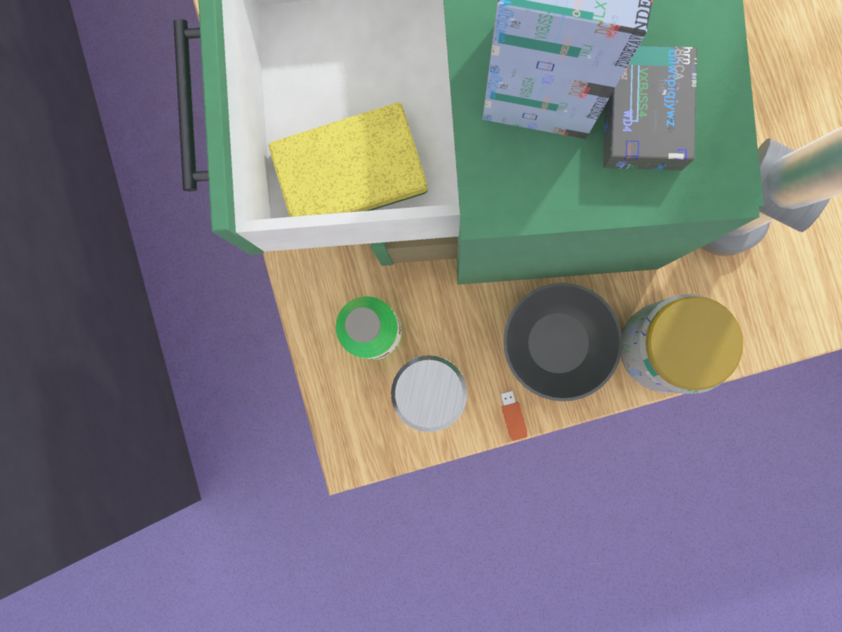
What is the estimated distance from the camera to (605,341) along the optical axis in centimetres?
88.4

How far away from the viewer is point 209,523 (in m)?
1.638

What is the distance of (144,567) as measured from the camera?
1.637 meters

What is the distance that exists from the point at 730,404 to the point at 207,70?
1.250m

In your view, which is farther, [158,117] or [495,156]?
[158,117]

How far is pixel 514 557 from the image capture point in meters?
1.617

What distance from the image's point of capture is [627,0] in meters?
0.424

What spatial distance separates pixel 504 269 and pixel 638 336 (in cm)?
13.3

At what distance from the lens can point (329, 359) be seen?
2.982ft

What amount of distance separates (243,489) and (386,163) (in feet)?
3.438

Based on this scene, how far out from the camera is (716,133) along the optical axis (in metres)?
0.612

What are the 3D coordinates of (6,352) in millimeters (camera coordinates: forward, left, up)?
(1067, 486, -42)

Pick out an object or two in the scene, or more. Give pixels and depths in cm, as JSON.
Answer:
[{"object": "jar", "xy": [682, 345], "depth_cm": 77.9}, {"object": "bowl", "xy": [563, 342], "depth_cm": 89.9}]

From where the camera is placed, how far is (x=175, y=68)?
66.77 inches

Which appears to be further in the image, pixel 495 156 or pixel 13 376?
pixel 13 376

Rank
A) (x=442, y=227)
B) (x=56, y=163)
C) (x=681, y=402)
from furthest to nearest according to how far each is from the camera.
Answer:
(x=681, y=402) → (x=56, y=163) → (x=442, y=227)

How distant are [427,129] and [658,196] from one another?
22.7 centimetres

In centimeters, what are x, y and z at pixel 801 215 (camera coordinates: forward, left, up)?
(72.1, -30.2, 8.0)
